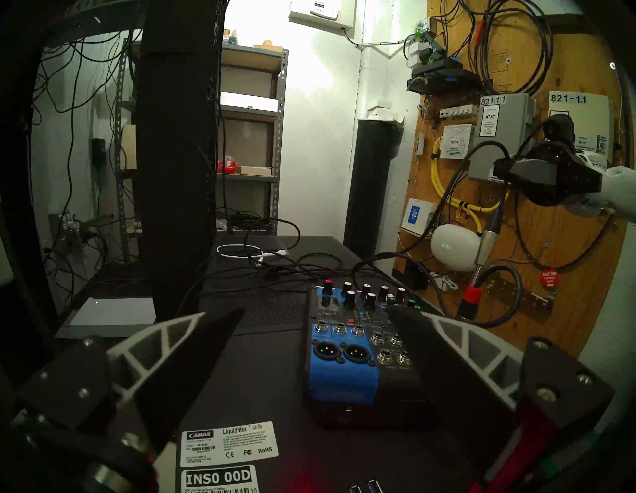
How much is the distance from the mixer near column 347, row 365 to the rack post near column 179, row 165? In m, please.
0.478
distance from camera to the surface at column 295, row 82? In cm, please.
161.2
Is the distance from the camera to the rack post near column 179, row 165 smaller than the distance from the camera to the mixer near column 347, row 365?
nope
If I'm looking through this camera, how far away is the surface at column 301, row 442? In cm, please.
16.3
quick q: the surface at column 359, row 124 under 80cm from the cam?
nope
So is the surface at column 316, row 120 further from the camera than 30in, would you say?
yep
